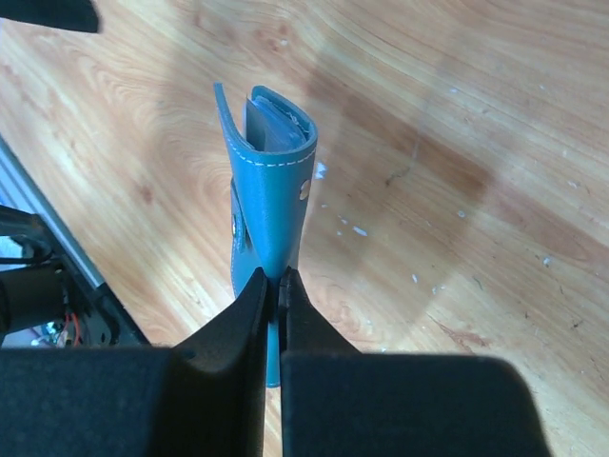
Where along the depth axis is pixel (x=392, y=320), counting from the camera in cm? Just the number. 21.8
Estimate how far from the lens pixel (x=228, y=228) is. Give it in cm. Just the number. 28.3
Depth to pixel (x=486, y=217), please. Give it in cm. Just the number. 18.5
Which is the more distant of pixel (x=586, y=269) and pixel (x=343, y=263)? pixel (x=343, y=263)
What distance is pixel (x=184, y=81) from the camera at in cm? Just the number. 29.1
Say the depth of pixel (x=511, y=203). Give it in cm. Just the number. 17.8
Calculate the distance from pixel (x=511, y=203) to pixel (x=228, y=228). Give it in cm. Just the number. 17.7
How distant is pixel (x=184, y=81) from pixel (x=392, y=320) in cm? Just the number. 21.7
